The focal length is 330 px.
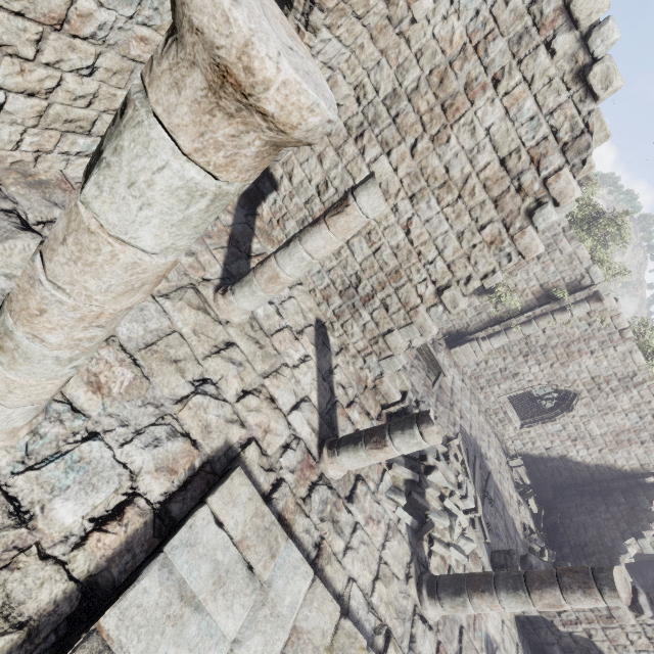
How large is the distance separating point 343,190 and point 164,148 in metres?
6.60

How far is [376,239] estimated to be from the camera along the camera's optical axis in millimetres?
7266

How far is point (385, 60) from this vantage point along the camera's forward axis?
6.22 metres

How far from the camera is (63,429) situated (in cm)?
338

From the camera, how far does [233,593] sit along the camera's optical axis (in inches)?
141

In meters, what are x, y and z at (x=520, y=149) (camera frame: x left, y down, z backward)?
(-3.46, -3.17, -5.84)

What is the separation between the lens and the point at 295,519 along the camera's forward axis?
5035mm

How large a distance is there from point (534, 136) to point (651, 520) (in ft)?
57.2

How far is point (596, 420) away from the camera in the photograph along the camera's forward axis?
15.6 m

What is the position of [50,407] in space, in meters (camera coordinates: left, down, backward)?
(2.86, 0.83, -3.39)

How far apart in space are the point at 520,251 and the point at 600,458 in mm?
15953

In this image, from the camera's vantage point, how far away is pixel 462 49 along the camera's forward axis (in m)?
5.75

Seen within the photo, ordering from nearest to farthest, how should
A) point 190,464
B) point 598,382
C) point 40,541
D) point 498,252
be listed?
1. point 40,541
2. point 190,464
3. point 498,252
4. point 598,382

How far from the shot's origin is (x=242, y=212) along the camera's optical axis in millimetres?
7648

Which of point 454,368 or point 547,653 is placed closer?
point 547,653

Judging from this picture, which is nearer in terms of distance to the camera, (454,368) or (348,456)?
(348,456)

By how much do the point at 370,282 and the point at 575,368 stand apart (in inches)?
526

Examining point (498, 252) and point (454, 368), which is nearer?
point (498, 252)

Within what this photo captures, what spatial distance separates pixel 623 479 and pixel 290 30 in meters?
22.3

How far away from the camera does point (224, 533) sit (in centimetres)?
379

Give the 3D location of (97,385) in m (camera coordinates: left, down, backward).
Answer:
(2.67, 0.68, -3.80)

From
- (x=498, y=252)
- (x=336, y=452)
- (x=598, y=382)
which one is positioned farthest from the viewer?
(x=598, y=382)

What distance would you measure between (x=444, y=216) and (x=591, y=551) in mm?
16773
